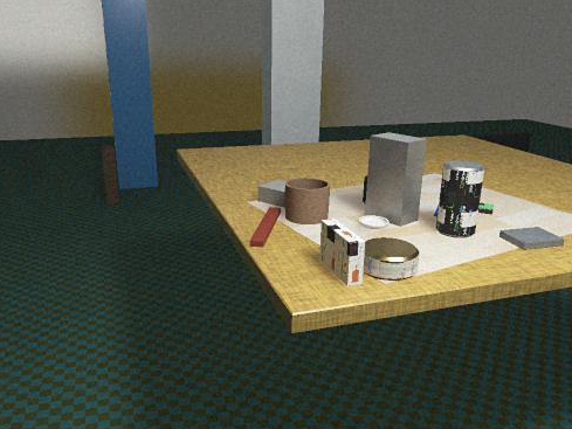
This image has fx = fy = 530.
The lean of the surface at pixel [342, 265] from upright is 0 deg.
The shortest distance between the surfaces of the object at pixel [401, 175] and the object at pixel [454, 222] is 4.5 cm.
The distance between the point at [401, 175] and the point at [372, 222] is 10.1 cm.
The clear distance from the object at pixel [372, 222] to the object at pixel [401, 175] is 0.7 cm.
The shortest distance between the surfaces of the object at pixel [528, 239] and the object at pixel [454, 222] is 3.9 cm.
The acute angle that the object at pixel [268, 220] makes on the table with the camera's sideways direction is 82 deg.
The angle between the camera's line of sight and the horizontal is 19 deg.
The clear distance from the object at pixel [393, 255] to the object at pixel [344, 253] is 1.6 cm.
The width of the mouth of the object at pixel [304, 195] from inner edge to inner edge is 7.4 cm.
